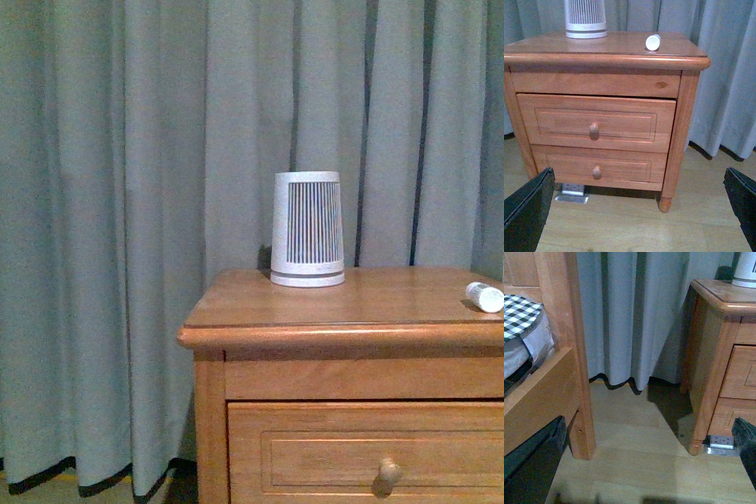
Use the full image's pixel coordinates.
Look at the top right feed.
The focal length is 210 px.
What's the overall length of the drawer seen at (594, 123)? (Unit: inches) Just the number.
Answer: 14.6
Check which of the drawer seen at (594, 123) and the white power strip seen at (573, 191) is farther from the camera.
Answer: white power strip
